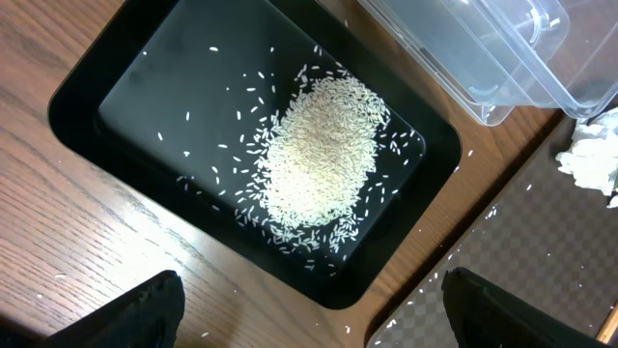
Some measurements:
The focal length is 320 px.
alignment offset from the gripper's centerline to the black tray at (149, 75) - 5.0 inches to the left, 1.3 inches up
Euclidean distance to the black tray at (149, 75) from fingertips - 8.9 inches
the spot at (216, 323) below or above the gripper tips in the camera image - below
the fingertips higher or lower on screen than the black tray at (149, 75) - lower
